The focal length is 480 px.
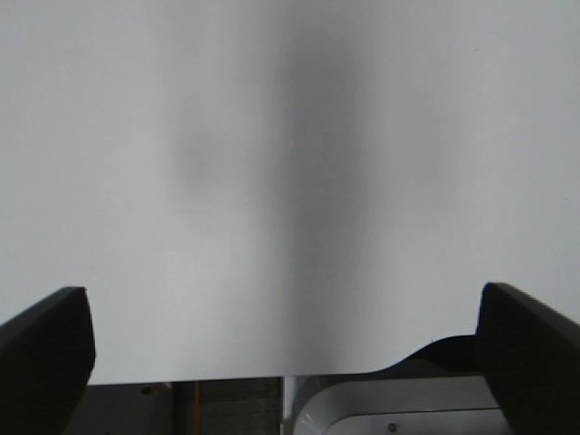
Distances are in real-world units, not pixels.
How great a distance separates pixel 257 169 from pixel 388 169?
0.078 metres

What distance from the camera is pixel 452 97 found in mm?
277

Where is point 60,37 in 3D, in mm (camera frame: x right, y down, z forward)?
(-126, -99, 261)

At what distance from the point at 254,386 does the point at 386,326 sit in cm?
93.1

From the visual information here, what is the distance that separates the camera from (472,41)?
270 millimetres

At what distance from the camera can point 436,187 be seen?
0.955 ft

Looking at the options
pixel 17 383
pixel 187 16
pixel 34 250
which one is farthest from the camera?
pixel 34 250

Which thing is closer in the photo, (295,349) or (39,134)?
(39,134)

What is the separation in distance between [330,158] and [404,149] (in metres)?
0.044

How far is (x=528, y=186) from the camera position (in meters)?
0.293

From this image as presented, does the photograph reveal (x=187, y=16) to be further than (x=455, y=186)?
No

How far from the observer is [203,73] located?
0.269 meters

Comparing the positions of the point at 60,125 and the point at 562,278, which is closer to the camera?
the point at 60,125

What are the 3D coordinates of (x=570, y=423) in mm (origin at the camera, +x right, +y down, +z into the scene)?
(51, 37, 89)

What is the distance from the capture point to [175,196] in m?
0.284

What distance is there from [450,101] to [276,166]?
0.355 feet

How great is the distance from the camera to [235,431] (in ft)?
3.922

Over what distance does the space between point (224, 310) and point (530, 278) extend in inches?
7.62

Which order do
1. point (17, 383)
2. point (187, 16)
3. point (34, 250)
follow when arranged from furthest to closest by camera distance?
point (34, 250) > point (187, 16) > point (17, 383)

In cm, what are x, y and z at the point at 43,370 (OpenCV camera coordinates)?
(-4.9, 3.1, 9.8)

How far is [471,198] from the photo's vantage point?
11.55 inches

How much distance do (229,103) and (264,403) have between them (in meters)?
1.041

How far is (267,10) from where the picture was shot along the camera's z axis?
10.32 inches
